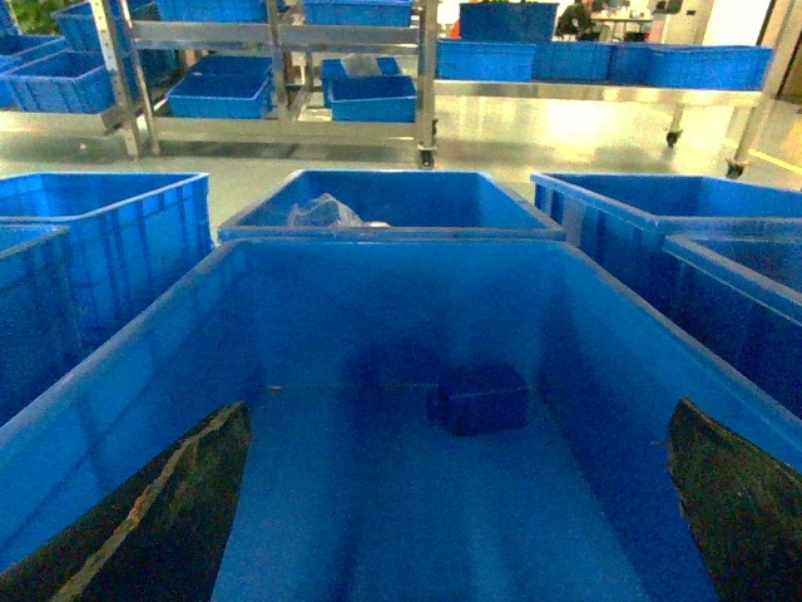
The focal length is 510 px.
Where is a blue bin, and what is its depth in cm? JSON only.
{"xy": [453, 195], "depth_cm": 92.7}
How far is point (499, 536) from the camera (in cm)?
35.6
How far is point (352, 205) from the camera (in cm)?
93.7
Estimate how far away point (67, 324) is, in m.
0.501
